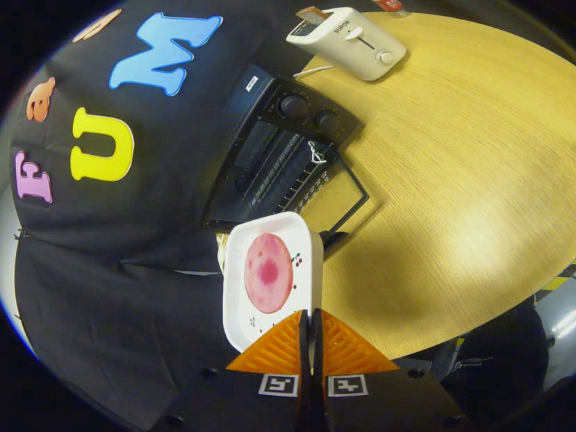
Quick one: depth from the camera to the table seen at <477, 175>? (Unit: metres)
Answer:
around 0.195 metres
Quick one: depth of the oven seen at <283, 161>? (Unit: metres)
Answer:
around 0.443 metres
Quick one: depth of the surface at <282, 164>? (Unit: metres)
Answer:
around 0.447 metres
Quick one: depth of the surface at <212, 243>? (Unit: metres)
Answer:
around 1.072 metres
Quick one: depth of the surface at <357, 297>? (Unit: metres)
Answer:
around 0.332 metres
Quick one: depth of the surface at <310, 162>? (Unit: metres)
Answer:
around 0.393 metres
